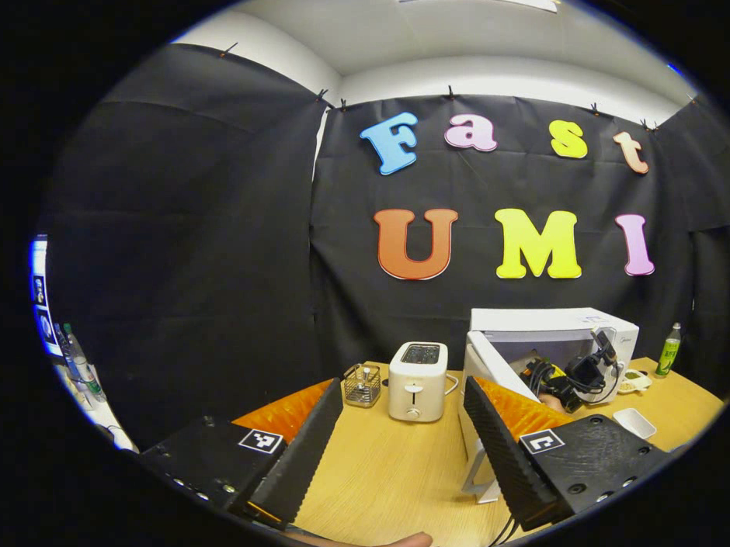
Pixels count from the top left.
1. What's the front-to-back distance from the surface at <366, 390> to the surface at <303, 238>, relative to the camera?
about 36.4 centimeters
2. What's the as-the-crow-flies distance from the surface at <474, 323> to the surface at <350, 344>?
about 55.5 centimeters
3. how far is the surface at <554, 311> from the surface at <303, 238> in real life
about 85.4 centimeters
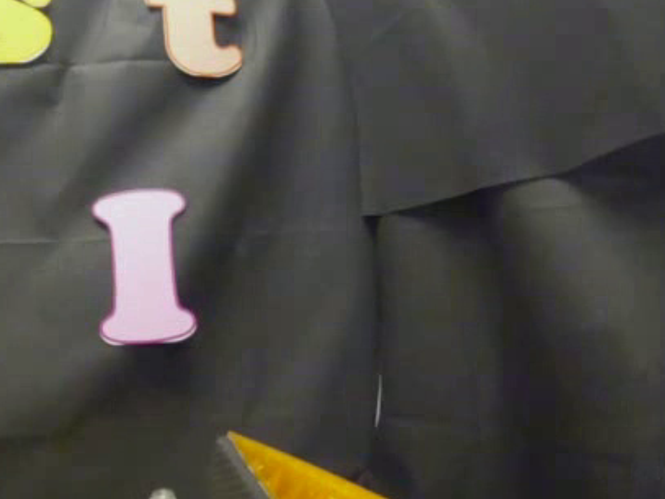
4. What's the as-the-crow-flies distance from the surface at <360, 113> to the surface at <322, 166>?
about 13.9 centimeters
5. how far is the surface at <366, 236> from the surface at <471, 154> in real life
about 29.4 centimeters
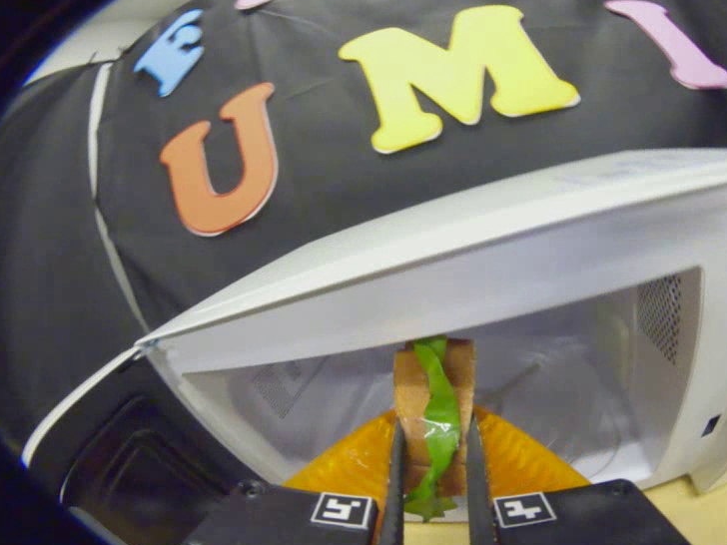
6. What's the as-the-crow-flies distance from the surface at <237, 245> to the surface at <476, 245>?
about 52.8 centimeters
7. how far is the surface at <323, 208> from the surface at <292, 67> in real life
about 30.8 centimeters
